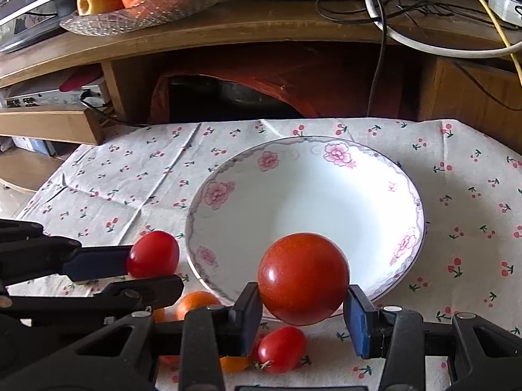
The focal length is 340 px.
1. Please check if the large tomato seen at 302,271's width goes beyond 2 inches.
No.
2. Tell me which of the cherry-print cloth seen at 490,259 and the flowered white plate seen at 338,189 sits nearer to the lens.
The cherry-print cloth.
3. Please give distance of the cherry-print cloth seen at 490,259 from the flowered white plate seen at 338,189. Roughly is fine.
6 inches.
